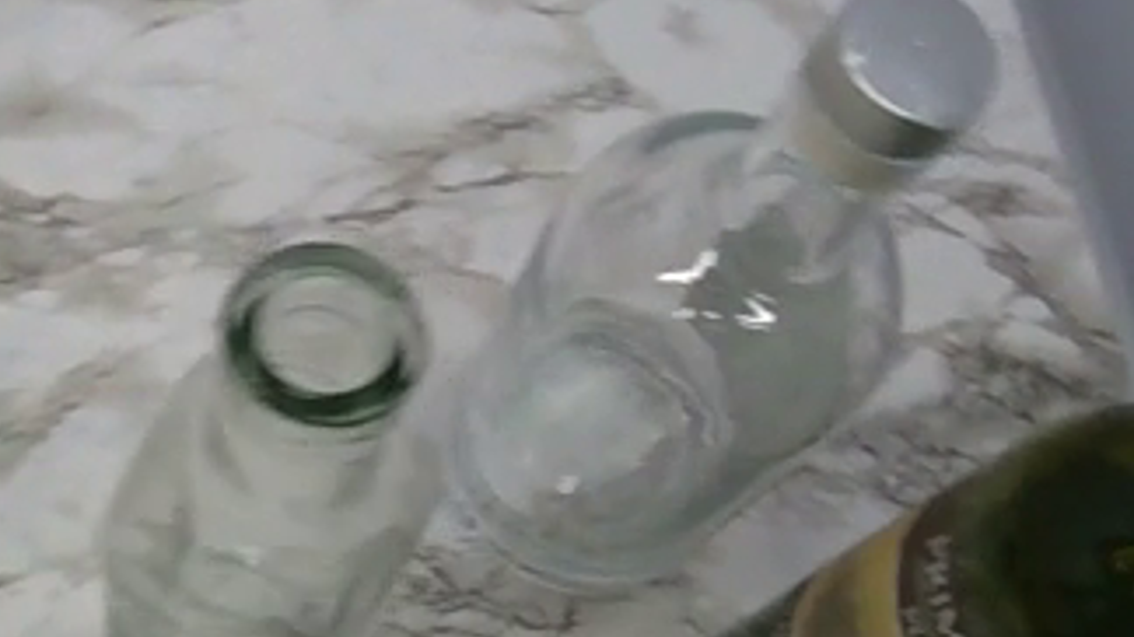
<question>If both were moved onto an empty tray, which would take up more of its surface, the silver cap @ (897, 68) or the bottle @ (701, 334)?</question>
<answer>The bottle</answer>
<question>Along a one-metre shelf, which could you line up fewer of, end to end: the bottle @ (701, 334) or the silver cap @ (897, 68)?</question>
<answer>The bottle</answer>
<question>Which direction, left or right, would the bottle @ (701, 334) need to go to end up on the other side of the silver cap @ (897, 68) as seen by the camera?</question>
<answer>Right</answer>
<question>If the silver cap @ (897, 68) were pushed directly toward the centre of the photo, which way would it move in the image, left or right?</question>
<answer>Left</answer>
